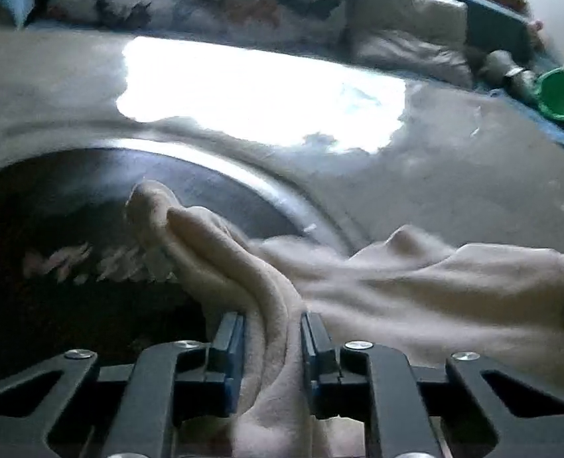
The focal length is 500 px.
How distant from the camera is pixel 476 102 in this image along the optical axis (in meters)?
0.673

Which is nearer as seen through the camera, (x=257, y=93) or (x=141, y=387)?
(x=141, y=387)

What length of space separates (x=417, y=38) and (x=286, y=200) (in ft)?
6.161

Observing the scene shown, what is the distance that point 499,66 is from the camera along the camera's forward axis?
84.52 inches

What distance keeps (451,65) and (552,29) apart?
3.445 ft

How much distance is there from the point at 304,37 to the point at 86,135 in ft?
5.350

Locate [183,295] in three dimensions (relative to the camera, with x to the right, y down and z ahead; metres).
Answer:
(-0.050, 0.034, 0.250)

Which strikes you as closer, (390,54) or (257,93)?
(257,93)

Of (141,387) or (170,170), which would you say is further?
(170,170)

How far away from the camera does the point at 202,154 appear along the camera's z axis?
0.356m

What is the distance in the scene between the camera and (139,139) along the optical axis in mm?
348

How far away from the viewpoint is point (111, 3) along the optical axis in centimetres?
141.7

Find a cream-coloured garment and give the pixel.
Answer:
(436,295)

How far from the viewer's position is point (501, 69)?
7.022ft

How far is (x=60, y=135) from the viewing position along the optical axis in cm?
32.6

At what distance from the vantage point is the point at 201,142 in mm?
369

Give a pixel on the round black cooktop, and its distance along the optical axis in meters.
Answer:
[37, 268], 0.234 meters

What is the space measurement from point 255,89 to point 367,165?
145mm

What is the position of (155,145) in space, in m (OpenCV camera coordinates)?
(-0.092, -0.060, 0.349)
